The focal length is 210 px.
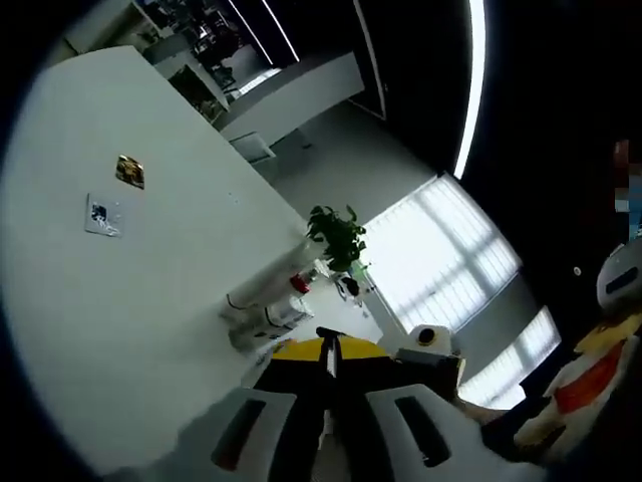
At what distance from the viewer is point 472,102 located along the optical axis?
1221 mm

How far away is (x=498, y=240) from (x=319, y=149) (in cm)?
307.4

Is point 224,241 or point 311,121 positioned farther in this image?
point 311,121

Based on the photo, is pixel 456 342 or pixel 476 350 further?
pixel 476 350

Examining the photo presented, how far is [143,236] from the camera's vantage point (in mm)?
219

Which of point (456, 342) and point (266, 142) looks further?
point (266, 142)

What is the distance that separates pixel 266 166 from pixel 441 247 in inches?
122.97

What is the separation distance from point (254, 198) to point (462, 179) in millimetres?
2579

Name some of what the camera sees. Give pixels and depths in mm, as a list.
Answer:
- potted plant [338, 237]: 1060 mm

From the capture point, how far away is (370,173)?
9.659 ft

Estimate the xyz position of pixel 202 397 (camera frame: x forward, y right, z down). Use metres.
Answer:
(0.158, -0.139, 0.176)

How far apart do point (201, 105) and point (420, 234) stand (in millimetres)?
3907

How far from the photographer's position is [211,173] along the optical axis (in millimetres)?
567

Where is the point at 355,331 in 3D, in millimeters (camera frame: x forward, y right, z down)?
(970, 146, 449)

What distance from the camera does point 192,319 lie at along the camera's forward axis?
0.23m

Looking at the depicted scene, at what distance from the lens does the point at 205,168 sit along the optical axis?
0.54 m

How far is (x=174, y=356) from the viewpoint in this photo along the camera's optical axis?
16.5cm

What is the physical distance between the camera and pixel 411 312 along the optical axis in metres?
2.26
